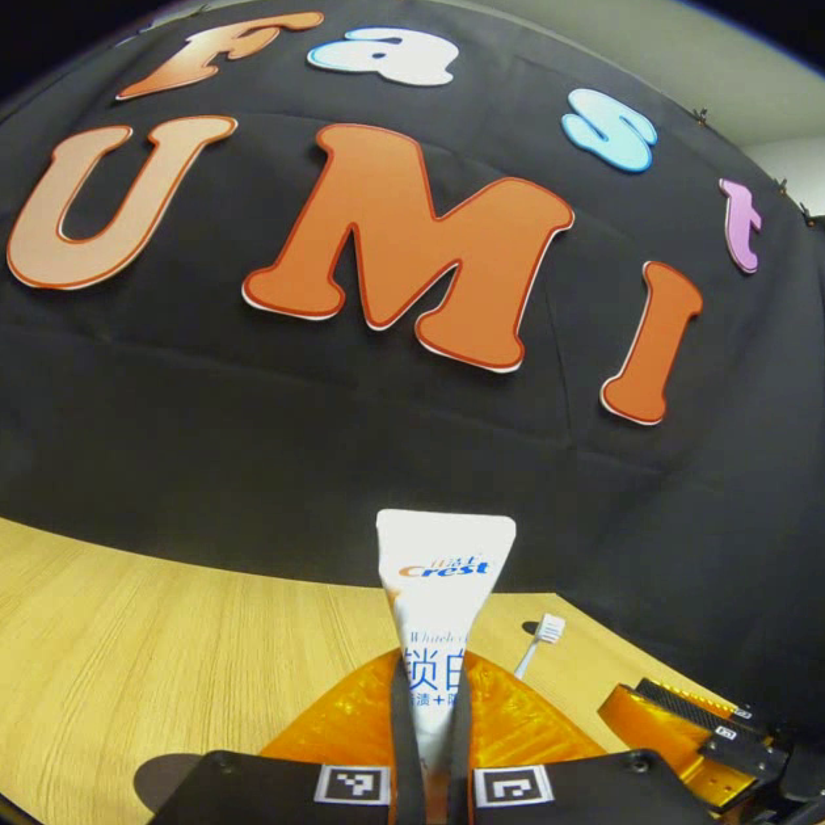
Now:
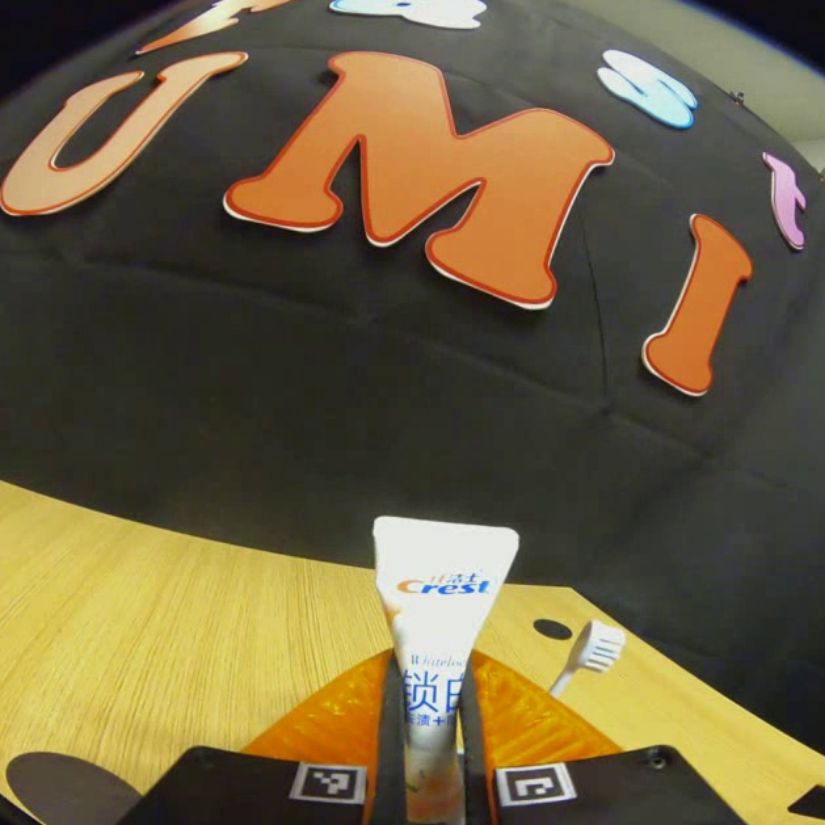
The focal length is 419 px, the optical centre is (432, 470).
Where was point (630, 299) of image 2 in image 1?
[588, 349]
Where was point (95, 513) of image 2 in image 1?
[141, 555]
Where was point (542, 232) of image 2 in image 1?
[511, 304]
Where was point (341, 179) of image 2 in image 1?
[341, 268]
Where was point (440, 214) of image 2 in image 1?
[426, 296]
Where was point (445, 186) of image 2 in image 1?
[429, 270]
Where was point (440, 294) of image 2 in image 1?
[428, 366]
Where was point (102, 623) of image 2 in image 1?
[177, 649]
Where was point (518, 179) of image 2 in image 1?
[490, 255]
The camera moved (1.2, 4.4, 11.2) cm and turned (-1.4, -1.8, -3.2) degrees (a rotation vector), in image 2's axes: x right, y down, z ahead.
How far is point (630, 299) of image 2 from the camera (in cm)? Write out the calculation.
In image 1: (588, 349)
Lens distortion: too large to triangulate
Depth ≈ 45.1 cm
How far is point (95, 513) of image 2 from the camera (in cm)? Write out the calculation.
In image 1: (141, 555)
Lens distortion: too large to triangulate
Depth ≈ 41.6 cm
